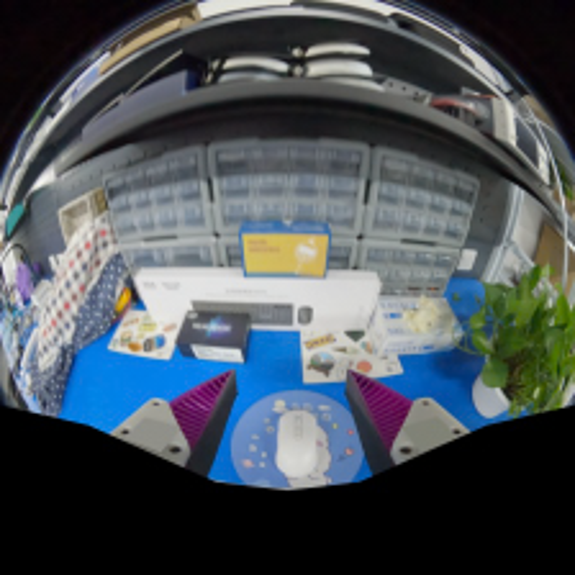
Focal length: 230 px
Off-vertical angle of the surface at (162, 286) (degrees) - 3 deg
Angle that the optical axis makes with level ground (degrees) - 38 deg
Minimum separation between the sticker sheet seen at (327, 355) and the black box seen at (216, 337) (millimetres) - 106 millimetres
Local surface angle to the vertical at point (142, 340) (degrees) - 89 deg
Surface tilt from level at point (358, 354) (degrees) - 1 deg
